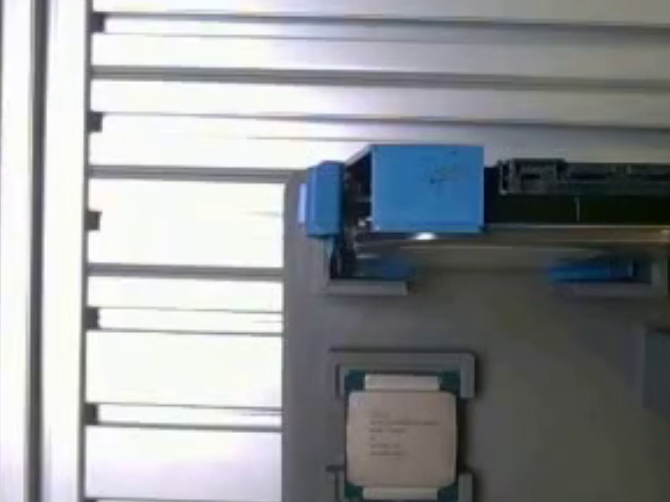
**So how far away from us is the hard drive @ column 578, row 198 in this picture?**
8.5 inches

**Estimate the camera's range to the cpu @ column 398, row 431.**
13.8 inches

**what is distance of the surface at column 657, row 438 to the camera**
14.1 inches

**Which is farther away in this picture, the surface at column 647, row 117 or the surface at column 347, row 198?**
The surface at column 647, row 117

